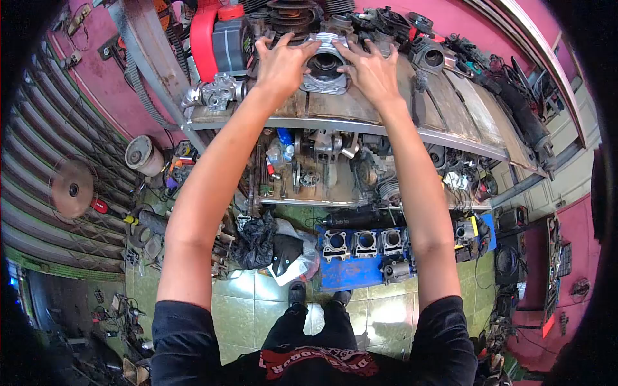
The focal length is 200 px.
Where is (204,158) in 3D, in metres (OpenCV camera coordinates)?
(-0.132, -0.047, 0.240)

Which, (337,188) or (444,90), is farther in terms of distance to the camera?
(337,188)

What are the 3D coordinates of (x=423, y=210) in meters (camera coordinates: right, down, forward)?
(0.181, 0.024, 0.260)

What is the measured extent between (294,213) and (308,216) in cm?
10.3

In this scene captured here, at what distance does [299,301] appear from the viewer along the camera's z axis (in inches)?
44.51

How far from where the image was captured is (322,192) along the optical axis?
3.091 ft

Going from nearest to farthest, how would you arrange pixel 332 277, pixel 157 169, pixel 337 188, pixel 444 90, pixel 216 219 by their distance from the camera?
1. pixel 216 219
2. pixel 444 90
3. pixel 332 277
4. pixel 337 188
5. pixel 157 169

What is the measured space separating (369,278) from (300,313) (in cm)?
42.1

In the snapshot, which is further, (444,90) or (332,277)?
(332,277)

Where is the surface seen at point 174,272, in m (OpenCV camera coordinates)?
(-0.154, 0.094, 0.187)

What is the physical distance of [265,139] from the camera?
0.994 meters

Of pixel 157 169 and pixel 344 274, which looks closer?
pixel 344 274

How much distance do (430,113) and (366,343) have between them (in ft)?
4.751

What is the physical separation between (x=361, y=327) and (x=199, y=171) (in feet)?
4.702

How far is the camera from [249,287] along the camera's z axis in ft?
4.060

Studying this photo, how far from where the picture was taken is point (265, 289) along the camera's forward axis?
125.3cm

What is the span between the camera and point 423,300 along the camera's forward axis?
0.218 meters

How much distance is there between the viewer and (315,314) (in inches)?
46.48

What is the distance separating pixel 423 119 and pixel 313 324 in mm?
1347

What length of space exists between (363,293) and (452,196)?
0.878 meters

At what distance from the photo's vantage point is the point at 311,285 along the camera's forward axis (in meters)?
1.267

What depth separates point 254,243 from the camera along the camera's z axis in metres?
1.110

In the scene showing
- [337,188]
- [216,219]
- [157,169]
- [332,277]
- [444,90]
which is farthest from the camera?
[157,169]
